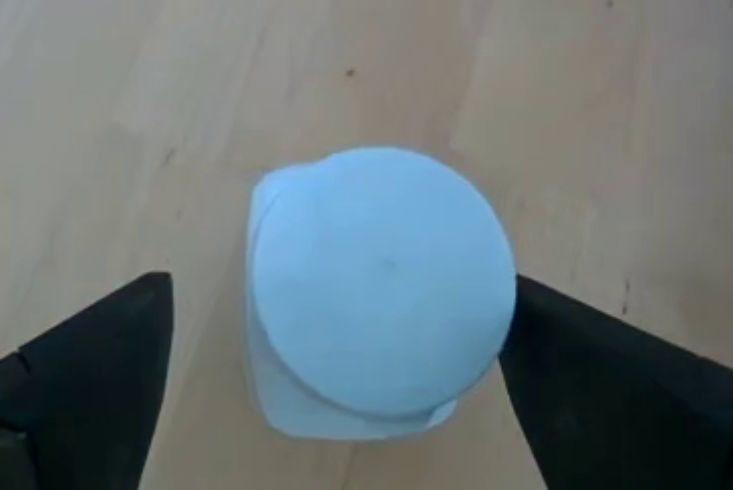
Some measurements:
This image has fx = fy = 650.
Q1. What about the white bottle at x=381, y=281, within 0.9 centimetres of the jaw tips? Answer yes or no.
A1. No

